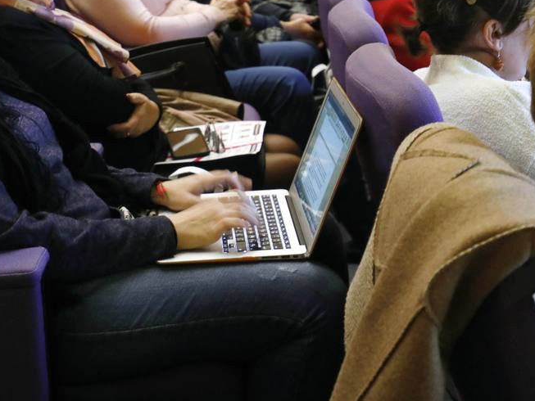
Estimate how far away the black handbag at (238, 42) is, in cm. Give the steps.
Endpoints: (237, 20), (237, 69)
Physical size ≈ 17.2 cm
Size in pixels = 69 − 20 = 49 px
Focal length ≈ 930 px
Distance = focal length × physical size / size in pixels = 930 × 17.2 / 49 = 326.4 cm
